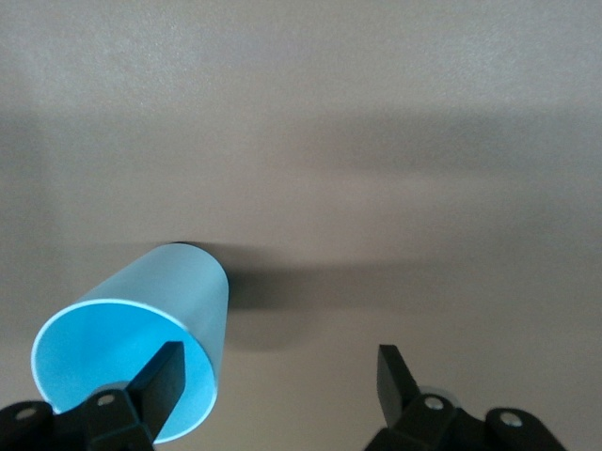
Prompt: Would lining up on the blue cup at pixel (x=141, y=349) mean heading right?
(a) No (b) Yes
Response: (a)

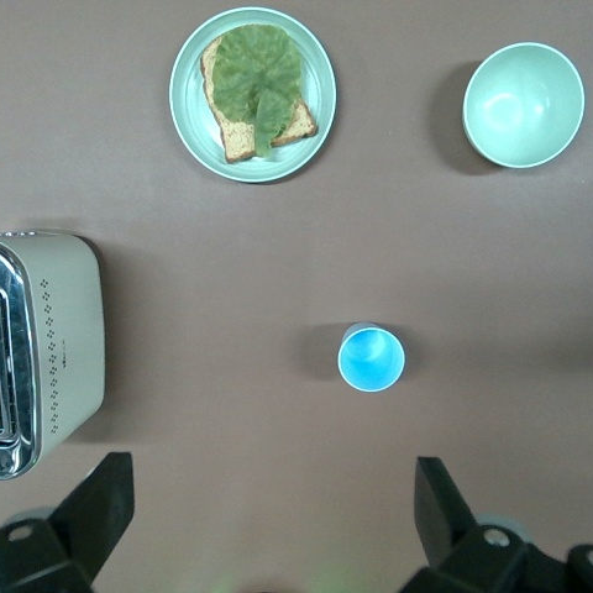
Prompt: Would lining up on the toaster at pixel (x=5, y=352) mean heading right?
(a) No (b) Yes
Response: (a)

